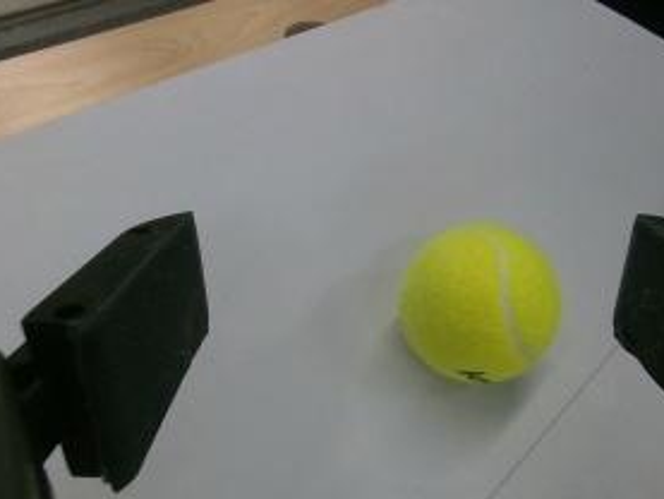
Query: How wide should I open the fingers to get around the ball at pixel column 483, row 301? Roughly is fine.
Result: The ball at pixel column 483, row 301: about 6 centimetres.
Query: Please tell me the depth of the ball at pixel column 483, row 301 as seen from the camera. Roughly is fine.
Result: Somewhere near 19 centimetres.
